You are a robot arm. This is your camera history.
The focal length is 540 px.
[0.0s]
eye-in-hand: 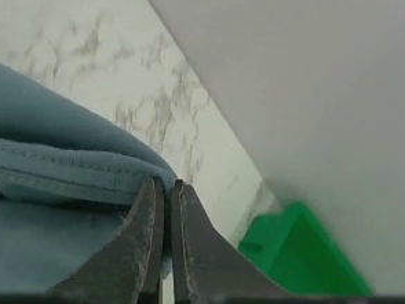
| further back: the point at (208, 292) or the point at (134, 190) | point at (134, 190) |
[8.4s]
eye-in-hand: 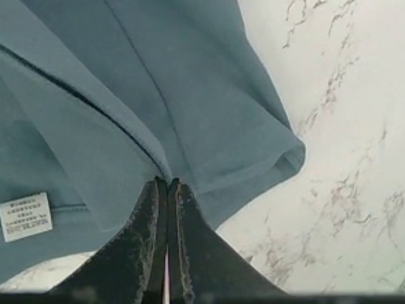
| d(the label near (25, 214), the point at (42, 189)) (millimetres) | 16 |
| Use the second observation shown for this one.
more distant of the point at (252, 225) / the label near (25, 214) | point at (252, 225) |
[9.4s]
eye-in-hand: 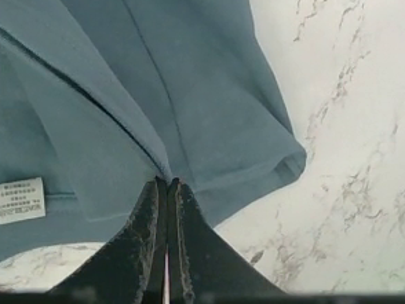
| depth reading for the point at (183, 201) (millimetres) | 127 |
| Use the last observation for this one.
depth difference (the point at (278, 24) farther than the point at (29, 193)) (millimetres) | 48 |
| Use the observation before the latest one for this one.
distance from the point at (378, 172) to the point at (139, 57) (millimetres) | 194 |
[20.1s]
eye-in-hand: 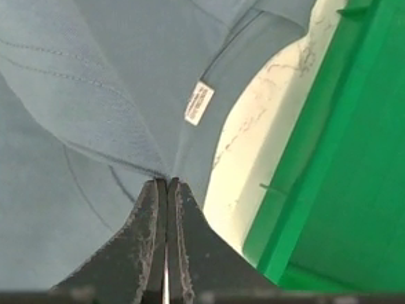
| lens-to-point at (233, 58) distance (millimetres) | 337 |
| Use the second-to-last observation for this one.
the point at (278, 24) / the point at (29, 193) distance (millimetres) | 170 |
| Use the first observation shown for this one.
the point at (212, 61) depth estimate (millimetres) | 537 |
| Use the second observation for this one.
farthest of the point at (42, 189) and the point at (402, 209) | point at (402, 209) |
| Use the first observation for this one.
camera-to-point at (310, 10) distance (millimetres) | 428 |
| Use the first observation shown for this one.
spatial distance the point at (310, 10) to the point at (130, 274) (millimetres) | 380 |
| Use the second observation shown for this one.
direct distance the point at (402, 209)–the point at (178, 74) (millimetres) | 208 |
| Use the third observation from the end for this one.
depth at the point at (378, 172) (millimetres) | 379 |
